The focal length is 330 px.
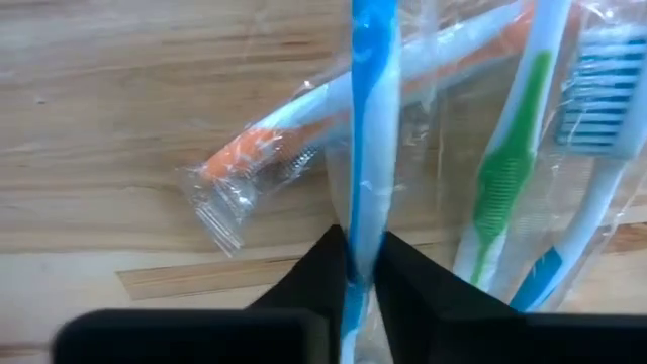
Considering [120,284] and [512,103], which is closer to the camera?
[512,103]

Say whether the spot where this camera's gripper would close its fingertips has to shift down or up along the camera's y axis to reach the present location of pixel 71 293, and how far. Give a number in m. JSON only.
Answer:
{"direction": "down", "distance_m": 0.019}

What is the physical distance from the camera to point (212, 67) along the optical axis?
7.4 centimetres

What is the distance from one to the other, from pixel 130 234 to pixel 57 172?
0.03 meters

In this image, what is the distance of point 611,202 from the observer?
10.6 cm

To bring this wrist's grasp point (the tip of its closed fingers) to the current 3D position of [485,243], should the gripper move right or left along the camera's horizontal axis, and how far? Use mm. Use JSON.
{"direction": "right", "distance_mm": 40}

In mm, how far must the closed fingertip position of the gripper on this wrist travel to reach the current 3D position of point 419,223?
22

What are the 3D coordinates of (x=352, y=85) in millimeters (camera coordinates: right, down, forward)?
(6, -22, 74)

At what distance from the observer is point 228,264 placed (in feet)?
0.37

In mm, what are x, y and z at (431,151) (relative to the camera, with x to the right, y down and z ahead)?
(29, -9, 90)

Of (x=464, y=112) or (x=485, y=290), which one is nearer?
(x=464, y=112)

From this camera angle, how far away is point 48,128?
0.08 meters

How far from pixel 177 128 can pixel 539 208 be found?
11.0cm

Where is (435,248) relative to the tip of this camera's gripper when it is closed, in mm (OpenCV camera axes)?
(28, 3, 4)

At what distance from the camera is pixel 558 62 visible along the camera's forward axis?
0.247ft

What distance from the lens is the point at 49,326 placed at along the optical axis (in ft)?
0.41

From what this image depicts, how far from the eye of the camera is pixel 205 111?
0.08 metres

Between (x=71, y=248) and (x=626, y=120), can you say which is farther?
(x=71, y=248)

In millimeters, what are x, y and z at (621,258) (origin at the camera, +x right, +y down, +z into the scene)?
(118, 29, 129)

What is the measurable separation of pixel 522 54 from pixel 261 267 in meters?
0.10

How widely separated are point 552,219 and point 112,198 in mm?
136

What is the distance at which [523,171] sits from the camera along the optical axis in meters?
0.09

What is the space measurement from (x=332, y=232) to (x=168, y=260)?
5.7 centimetres

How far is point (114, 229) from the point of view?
99 mm

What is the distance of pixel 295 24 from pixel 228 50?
1.6cm
